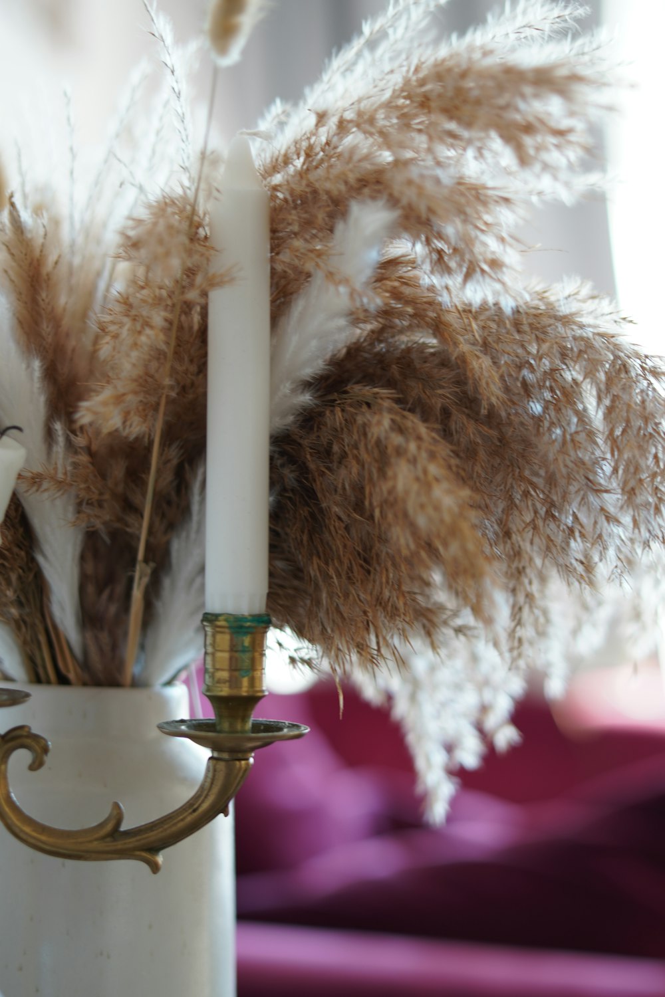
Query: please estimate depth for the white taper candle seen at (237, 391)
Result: Approximately 0.485m.
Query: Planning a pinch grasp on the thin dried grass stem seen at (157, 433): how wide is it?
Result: 0.003m or so.
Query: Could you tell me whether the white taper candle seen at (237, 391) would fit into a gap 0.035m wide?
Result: Yes.
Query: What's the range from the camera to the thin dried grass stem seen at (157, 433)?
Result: Approximately 0.499m.
